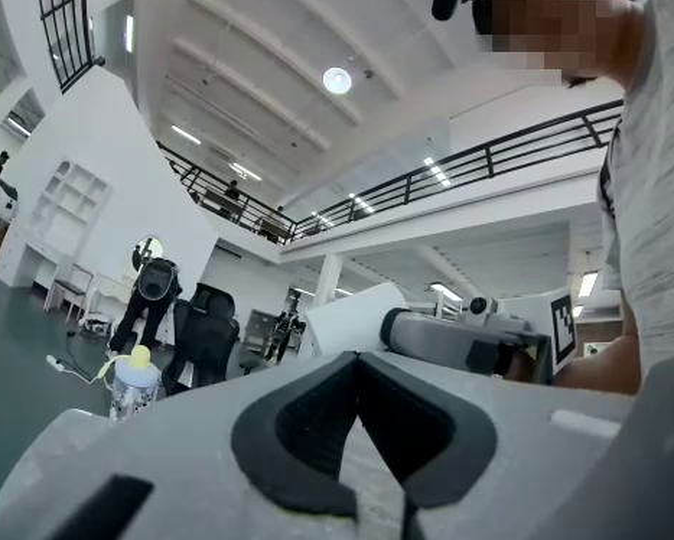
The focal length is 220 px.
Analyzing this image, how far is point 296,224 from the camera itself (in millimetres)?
6086

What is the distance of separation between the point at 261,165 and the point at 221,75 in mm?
2920

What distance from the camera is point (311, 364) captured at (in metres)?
0.096

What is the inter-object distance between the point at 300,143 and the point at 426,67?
12.385 ft

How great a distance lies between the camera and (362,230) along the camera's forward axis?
3.479 m

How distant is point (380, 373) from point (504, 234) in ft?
10.934

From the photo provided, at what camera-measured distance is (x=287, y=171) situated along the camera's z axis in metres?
6.551

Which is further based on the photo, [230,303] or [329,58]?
[329,58]

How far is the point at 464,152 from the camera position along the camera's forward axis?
2.531m

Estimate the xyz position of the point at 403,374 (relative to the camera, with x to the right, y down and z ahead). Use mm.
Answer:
(26, 43, 83)

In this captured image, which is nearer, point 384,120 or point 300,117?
point 384,120

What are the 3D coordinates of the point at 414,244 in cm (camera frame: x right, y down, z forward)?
(104.2, -33.0, 277.9)

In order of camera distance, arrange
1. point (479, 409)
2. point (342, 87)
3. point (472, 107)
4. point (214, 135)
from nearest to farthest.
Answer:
point (479, 409) → point (472, 107) → point (342, 87) → point (214, 135)

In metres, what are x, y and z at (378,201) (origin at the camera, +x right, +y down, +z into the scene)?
(0.753, -1.244, 3.761)

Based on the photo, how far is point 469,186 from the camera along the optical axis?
82.49 inches

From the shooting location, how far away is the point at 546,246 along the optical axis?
2301 millimetres

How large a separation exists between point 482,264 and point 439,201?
1.787 metres

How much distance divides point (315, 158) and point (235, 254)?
11.764 ft

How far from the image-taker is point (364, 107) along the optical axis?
423.5 centimetres

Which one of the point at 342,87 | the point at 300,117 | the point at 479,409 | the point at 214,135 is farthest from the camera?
the point at 214,135

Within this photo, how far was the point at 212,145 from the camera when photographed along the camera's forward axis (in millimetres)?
5458

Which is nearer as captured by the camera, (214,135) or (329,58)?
(329,58)

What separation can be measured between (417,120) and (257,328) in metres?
6.527
